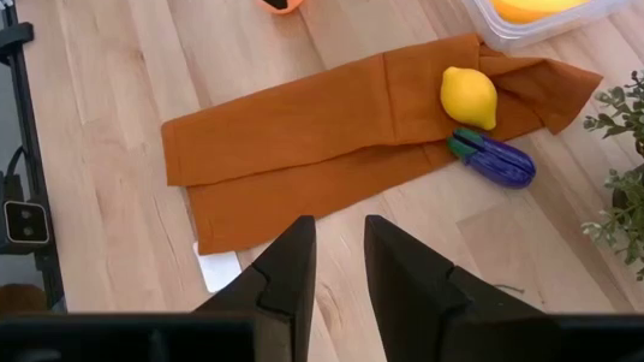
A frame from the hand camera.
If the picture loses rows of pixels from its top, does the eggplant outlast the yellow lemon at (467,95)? yes
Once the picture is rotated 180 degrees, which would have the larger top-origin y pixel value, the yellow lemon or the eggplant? the yellow lemon
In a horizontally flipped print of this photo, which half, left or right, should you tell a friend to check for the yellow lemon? left
